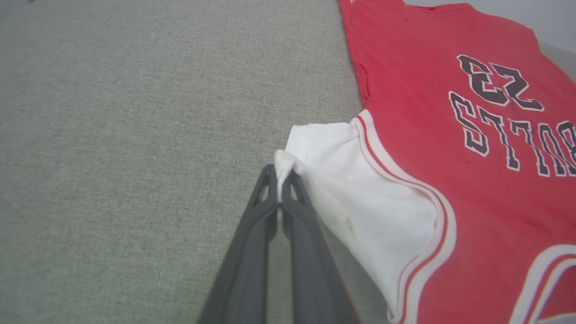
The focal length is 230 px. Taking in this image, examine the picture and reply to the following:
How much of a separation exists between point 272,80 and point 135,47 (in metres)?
0.132

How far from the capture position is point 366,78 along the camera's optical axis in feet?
0.705

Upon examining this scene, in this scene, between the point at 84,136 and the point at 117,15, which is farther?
the point at 117,15

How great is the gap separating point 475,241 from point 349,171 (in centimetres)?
9.6

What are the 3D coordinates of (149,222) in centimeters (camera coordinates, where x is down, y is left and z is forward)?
(3.7, 8.5, 14.0)

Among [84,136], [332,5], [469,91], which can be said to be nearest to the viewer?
[84,136]

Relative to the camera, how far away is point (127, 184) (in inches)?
5.80

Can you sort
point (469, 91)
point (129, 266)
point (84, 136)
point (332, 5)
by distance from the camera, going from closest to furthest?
point (129, 266)
point (84, 136)
point (469, 91)
point (332, 5)

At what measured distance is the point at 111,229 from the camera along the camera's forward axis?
0.447ft

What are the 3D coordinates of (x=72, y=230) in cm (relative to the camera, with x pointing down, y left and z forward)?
(4.1, 12.9, 13.3)

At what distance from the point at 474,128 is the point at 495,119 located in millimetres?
35

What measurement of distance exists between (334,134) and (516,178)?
0.523 feet

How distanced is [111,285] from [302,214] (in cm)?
12.6

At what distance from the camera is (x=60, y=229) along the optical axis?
0.435ft

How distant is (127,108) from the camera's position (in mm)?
171

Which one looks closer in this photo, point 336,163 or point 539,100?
point 336,163

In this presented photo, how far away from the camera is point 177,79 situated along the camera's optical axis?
0.621 ft

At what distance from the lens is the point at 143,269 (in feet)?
0.429

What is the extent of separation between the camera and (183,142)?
164 mm

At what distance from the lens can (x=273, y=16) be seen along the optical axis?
0.259 metres

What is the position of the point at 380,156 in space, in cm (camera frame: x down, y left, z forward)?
(-0.5, -7.0, 17.5)

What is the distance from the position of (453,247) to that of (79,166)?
253 mm
